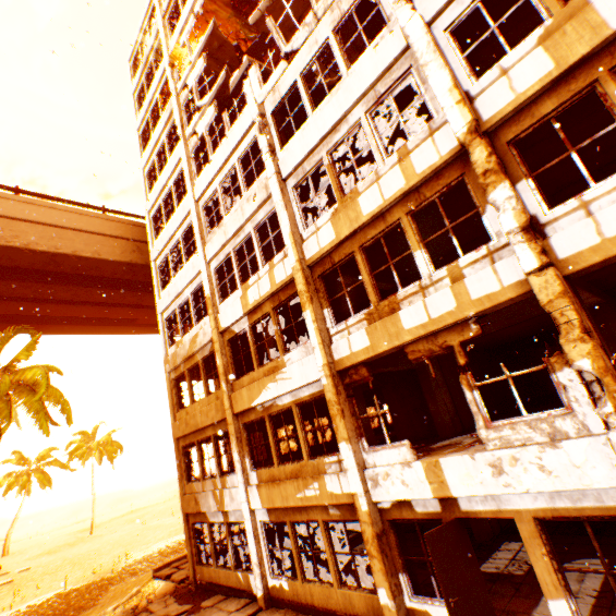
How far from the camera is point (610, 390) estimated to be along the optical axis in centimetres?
487

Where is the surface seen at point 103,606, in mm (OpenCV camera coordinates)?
(-10369, 15121, 16996)

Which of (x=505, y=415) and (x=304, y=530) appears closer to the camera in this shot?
(x=505, y=415)

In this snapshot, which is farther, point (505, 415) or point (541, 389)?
point (541, 389)

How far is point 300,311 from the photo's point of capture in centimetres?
1373

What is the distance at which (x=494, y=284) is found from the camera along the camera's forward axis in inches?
244

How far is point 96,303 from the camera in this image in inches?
961

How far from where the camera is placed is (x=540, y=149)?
7940 mm

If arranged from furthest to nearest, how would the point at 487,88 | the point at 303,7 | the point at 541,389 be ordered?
the point at 541,389 → the point at 303,7 → the point at 487,88

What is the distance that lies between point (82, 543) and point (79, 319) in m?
24.5

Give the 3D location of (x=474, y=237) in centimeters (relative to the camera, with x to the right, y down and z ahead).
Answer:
(536, -226, 1141)

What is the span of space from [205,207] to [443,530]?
13603mm

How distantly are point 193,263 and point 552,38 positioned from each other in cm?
1275

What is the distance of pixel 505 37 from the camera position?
8.60m

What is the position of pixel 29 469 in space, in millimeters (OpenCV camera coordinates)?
(-31316, 18209, 38182)

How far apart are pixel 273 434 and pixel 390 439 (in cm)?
690

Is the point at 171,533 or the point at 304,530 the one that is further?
the point at 171,533

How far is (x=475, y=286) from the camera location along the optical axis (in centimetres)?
642

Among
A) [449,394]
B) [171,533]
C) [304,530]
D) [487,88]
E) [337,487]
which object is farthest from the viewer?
[171,533]

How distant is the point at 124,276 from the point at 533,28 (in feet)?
72.1

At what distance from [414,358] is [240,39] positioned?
19.5 m

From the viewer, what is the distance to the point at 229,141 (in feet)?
43.1

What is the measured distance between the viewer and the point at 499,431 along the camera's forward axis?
607 cm
